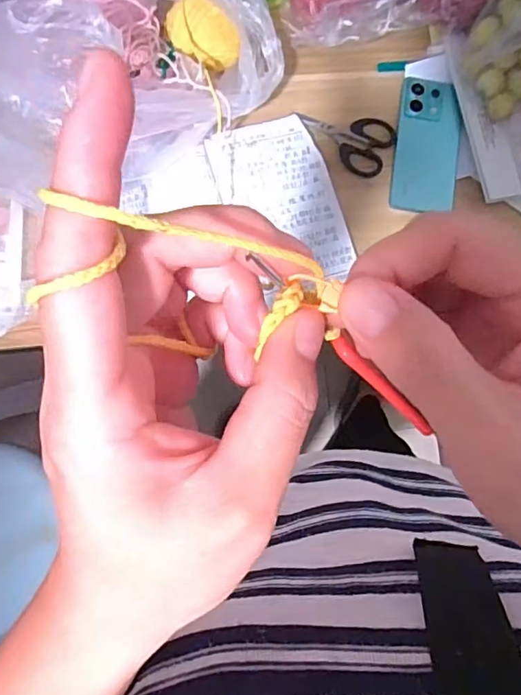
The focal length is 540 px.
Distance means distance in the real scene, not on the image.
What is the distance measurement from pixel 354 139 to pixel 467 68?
147mm

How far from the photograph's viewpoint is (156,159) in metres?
0.563

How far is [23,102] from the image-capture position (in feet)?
1.521

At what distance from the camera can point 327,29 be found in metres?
0.592

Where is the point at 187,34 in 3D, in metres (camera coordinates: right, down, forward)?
(-0.075, -0.321, 0.545)

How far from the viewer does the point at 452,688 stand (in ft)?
0.604

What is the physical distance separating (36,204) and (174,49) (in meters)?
0.216

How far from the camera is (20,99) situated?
46.3cm

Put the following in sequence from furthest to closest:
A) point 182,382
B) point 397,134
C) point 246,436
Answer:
point 397,134, point 182,382, point 246,436

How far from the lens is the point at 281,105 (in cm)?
62.1

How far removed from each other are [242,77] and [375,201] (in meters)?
0.199

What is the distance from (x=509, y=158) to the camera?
614mm

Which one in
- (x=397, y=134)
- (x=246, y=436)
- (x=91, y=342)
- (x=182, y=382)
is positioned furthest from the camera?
(x=397, y=134)

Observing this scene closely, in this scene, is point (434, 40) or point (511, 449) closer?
point (511, 449)

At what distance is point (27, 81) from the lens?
0.444m

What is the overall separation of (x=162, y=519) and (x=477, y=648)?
13.5 centimetres

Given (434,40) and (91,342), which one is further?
(434,40)

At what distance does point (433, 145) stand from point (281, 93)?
188 millimetres

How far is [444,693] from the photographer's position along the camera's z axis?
0.183 m

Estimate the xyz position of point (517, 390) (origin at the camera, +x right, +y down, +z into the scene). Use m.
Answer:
(0.069, 0.012, 0.144)

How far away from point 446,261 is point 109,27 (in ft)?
1.434

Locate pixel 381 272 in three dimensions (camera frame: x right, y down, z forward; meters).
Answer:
(0.035, -0.022, 0.156)

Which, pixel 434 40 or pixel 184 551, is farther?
pixel 434 40
